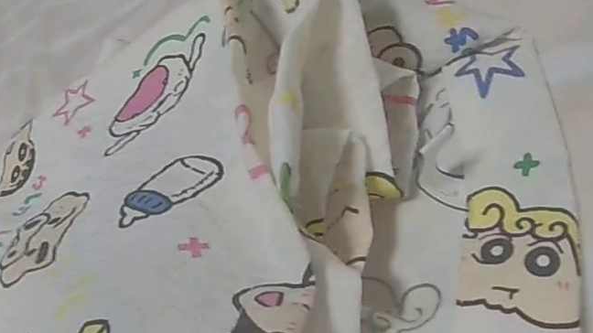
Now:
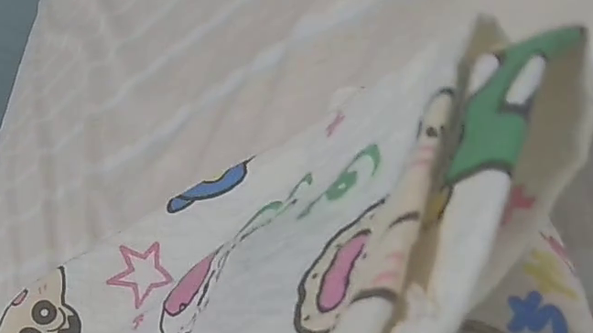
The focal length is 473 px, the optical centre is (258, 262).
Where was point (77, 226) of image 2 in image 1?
[15, 101]
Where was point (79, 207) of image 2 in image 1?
[21, 85]
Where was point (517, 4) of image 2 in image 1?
out of view
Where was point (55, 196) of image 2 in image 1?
out of view
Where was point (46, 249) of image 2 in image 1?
out of view
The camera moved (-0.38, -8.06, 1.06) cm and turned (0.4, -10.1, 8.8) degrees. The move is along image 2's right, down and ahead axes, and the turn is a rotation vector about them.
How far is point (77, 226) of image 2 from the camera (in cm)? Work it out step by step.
In image 1: (15, 101)
Lens distortion: too large to triangulate
Estimated depth: about 41.6 cm
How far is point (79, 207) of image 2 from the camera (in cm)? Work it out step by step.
In image 1: (21, 85)
Lens distortion: too large to triangulate
Estimated depth: about 42.5 cm
